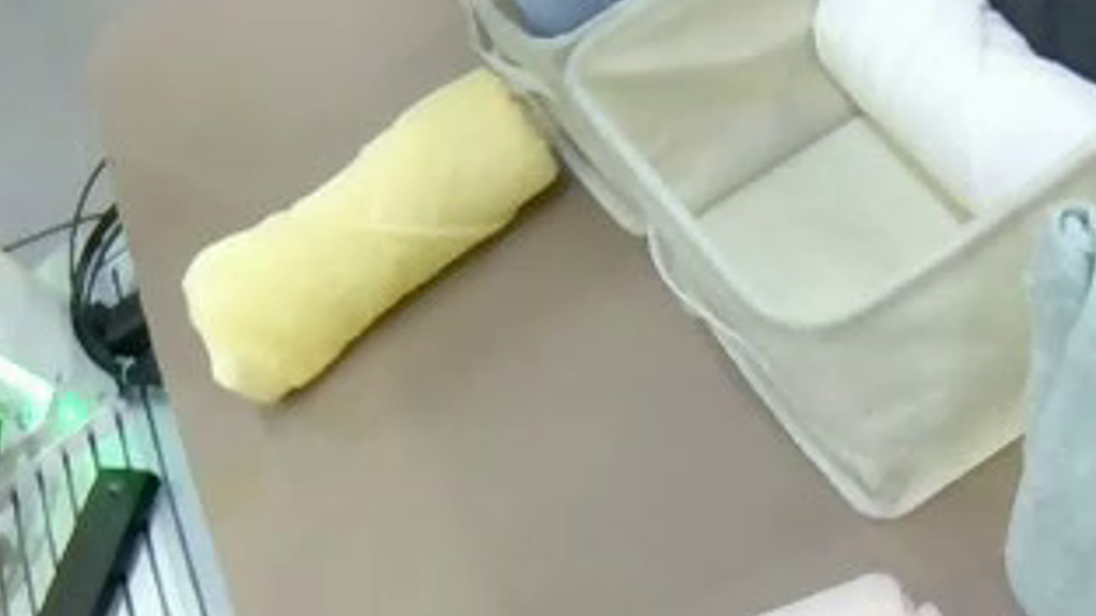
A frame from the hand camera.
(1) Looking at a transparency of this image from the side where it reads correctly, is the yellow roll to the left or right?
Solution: left
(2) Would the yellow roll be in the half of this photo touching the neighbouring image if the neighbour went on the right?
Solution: no
